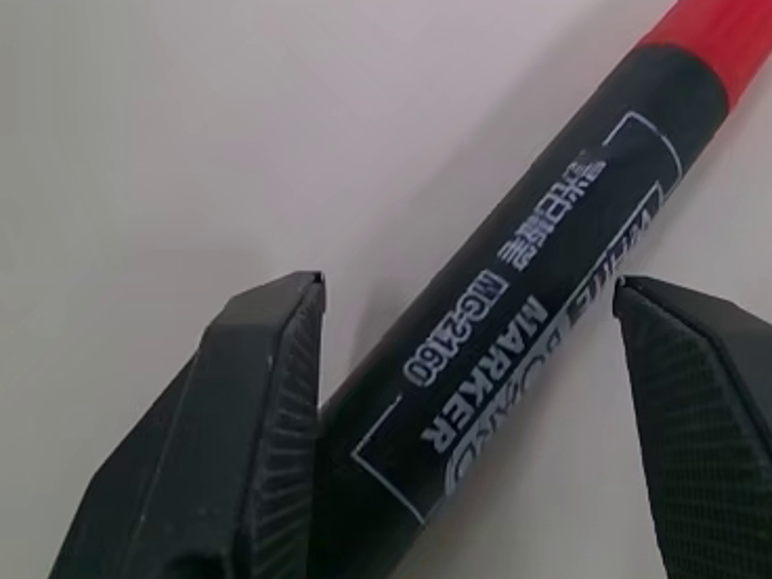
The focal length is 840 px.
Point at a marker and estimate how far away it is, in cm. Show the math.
Pixel: (422, 405)
Edge pixels: (466, 241), (573, 325)
Size in pixels = sqrt((573 - 466)**2 + (325 - 241)**2) = 136 px
Physical size ~ 1.8 cm
Depth = focal length * physical size / size in pixels = 840 * 1.8 / 136 = 11.1 cm
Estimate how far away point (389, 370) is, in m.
0.104
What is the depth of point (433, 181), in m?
0.125
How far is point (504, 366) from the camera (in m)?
0.106
